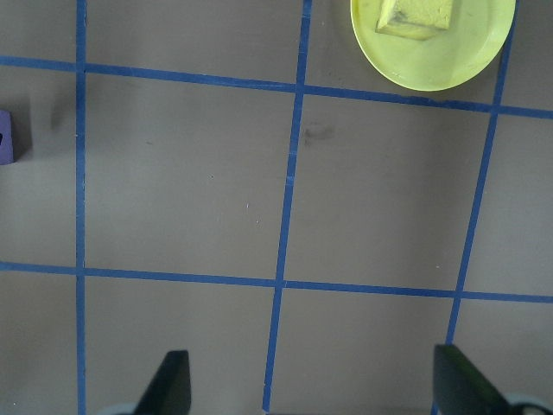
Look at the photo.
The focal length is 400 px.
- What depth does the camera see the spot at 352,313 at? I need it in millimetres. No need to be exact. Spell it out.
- Five hundred twenty-two millimetres.
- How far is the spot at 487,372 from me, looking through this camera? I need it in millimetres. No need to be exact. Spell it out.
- Five hundred fifty-six millimetres.
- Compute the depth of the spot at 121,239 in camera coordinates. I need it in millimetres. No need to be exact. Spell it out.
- Four hundred eighty-one millimetres.
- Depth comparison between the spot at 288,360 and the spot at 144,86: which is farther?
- The spot at 288,360.
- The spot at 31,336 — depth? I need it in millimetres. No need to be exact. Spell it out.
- Five hundred one millimetres.
